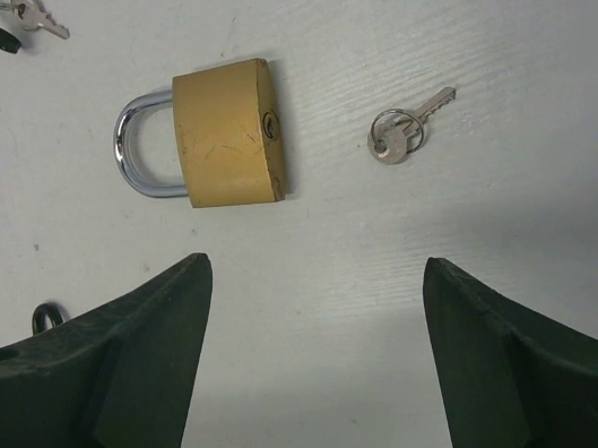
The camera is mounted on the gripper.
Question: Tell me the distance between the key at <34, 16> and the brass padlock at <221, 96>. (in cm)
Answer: 14.8 cm.

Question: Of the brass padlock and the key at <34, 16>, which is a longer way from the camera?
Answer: The key.

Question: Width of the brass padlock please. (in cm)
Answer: 6.4 cm.

